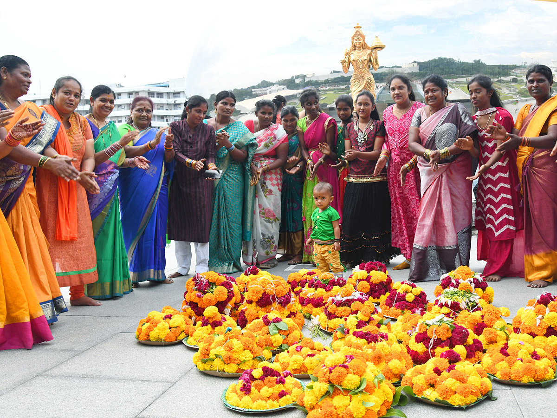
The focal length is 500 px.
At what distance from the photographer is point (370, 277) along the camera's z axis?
13.7 feet

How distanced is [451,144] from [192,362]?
11.9ft

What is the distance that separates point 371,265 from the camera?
429 centimetres

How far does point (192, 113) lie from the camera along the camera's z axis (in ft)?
19.1

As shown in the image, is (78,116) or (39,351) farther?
(78,116)

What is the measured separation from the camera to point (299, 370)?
278cm

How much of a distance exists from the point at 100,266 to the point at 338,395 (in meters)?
3.50

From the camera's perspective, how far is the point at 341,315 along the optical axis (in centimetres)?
357

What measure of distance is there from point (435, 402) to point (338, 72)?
13.0 meters

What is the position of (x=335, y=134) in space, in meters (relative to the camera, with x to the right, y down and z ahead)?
(0.75, -0.97, 6.49)

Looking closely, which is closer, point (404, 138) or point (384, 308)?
point (384, 308)

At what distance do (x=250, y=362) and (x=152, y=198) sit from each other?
3156 millimetres

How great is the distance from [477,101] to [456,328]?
3.28m

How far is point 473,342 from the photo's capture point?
2.90 meters

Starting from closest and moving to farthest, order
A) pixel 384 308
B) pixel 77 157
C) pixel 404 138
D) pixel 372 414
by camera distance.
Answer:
pixel 372 414 < pixel 384 308 < pixel 77 157 < pixel 404 138

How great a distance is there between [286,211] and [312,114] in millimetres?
1348

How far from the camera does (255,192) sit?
21.5ft

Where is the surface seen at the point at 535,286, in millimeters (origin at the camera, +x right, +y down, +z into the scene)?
(2560, 775, 4945)

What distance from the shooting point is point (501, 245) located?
538 cm

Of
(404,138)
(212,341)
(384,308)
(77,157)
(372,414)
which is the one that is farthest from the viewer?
(404,138)

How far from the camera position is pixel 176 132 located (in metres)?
5.92

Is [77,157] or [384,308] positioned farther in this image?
[77,157]

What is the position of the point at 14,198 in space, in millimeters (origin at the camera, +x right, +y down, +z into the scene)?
(-2047, -84, 3844)
